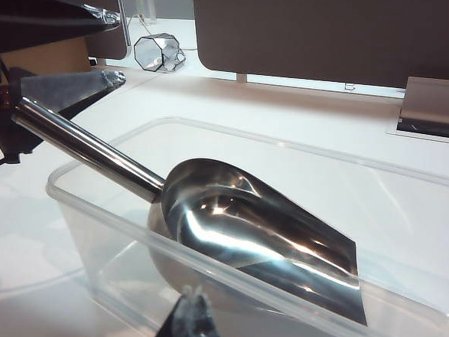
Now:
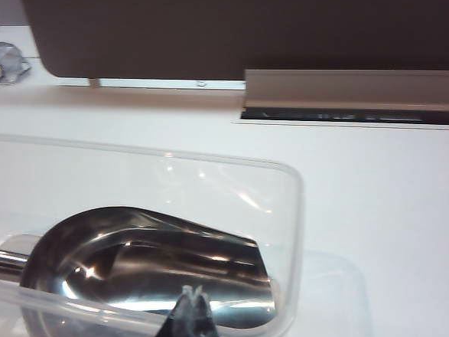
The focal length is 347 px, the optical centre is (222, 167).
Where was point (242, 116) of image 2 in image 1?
[397, 127]
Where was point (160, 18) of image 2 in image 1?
[321, 18]
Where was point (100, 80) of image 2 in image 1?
[247, 76]
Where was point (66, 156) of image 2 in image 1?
[241, 147]
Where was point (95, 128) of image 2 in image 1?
[242, 121]
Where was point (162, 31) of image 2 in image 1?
[320, 30]
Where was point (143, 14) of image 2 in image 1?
[304, 12]
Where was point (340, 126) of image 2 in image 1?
out of view
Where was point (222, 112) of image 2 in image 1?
[373, 120]
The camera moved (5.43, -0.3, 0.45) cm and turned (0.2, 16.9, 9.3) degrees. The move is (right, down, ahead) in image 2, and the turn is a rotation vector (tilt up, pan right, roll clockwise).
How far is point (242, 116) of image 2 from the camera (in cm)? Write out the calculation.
Same point in image 1: (397, 127)
Lens distortion: small
With the camera's turn undone = (397, 127) rotated by (-0.2, -16.9, -9.3) degrees = (275, 114)
Disparity in x = 275 − 242 = 33 px
Pixels from centre = 275 − 222 = 53 px
Depth = (focal length × move right − pixels from centre × move ahead) / disparity = (347 × 5.43 − 53 × 0.45) / 33 = (1884.21 − 23.85) / 33 = 1860.36 / 33 = 56.4 cm
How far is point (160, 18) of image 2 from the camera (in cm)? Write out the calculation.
Same point in image 1: (321, 18)
Lens distortion: small
With the camera's turn undone = (321, 18) rotated by (-0.2, -16.9, -9.3) degrees = (192, 18)
Disparity in x = 192 − 160 = 32 px
Pixels from centre = 192 − 222 = -30 px
Depth = (focal length × move right − pixels from centre × move ahead) / disparity = (347 × 5.43 − (-30) × 0.45) / 32 = (1884.21 − (-13.5)) / 32 = 1897.71 / 32 = 59.3 cm
